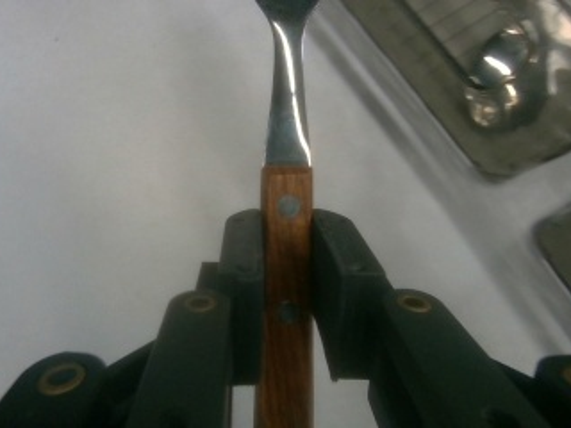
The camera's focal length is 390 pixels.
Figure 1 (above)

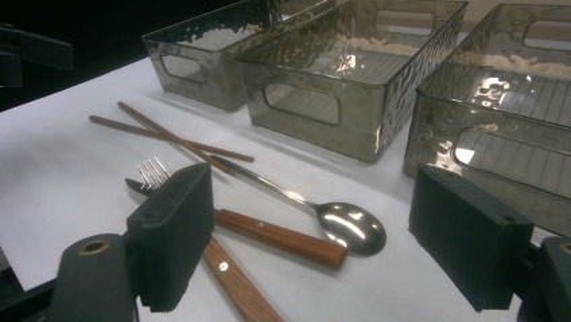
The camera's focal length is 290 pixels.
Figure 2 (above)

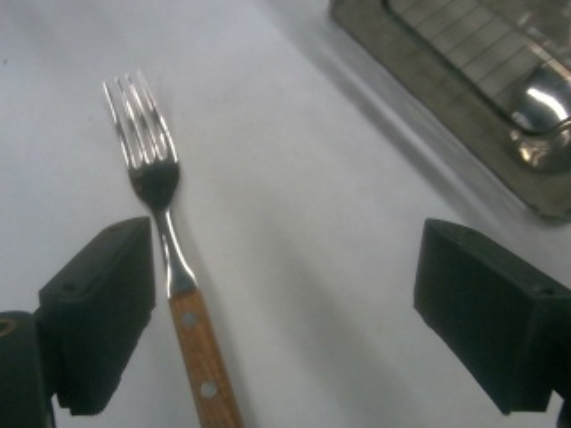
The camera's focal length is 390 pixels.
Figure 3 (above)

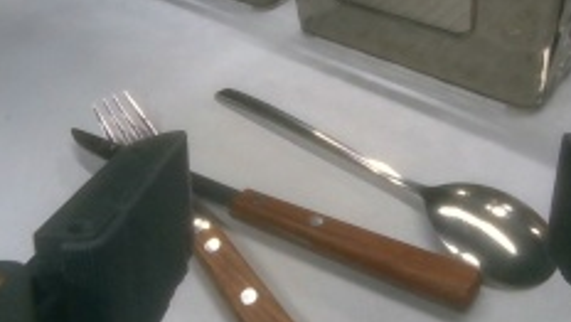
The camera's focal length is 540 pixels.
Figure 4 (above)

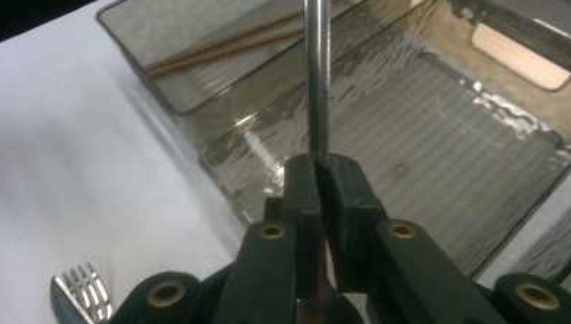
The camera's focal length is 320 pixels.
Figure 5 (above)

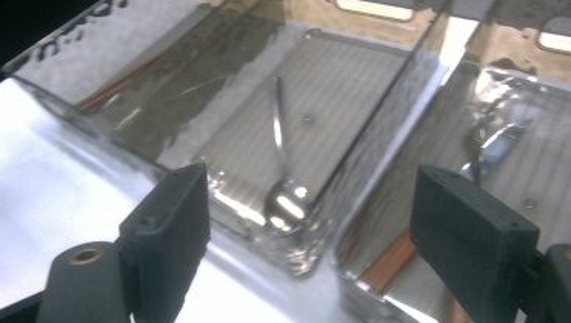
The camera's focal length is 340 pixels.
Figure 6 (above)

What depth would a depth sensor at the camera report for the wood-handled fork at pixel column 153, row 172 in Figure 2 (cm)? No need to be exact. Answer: approx. 29 centimeters
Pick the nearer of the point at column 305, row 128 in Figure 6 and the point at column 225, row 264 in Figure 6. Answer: the point at column 225, row 264 in Figure 6
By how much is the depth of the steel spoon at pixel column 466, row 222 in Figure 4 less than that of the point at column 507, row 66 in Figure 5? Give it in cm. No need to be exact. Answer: 7 centimeters
